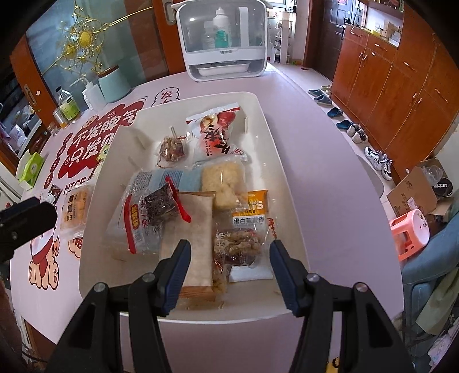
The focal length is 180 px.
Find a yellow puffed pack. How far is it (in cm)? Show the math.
Position in the image: (224, 180)
Endpoints: (201, 186), (245, 181)
Size in the image = √((245 - 201)² + (186 - 181)²) = 44 px
Physical size ≈ 6.1 cm
Distance = focal length · physical size / size in the image = 180 · 6.1 / 44 = 25.0 cm
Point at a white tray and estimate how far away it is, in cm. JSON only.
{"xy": [275, 160], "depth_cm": 19.6}
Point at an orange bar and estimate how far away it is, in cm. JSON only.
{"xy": [249, 212], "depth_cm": 22.3}
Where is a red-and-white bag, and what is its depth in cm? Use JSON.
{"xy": [217, 132], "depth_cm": 25.0}
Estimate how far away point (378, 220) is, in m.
0.225
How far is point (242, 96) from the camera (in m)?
0.261
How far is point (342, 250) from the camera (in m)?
0.211
